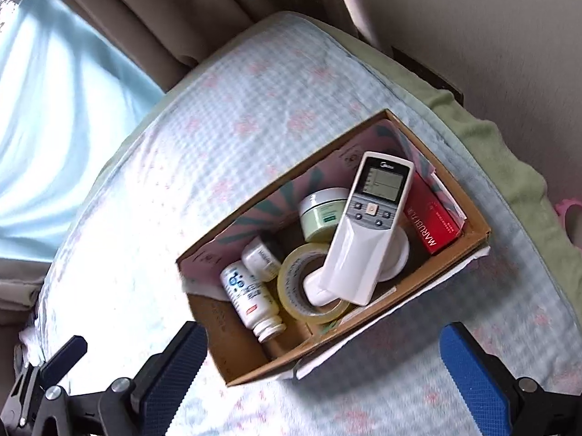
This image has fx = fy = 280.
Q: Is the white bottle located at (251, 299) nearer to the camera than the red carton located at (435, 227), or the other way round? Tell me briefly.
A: Going with the red carton.
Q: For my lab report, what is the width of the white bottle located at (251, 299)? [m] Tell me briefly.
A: That'd be about 0.049 m.
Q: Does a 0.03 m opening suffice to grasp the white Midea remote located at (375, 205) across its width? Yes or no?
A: No
